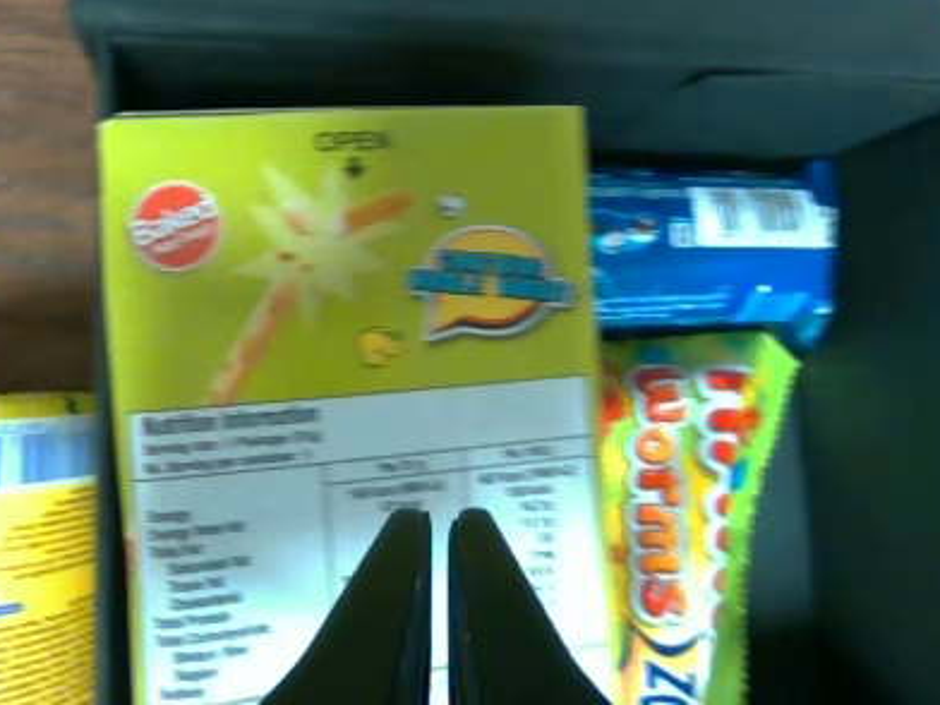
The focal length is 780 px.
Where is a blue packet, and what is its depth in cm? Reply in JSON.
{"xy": [713, 240], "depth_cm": 19.8}
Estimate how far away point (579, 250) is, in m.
0.142
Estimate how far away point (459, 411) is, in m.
0.135
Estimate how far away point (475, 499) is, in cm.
13.4
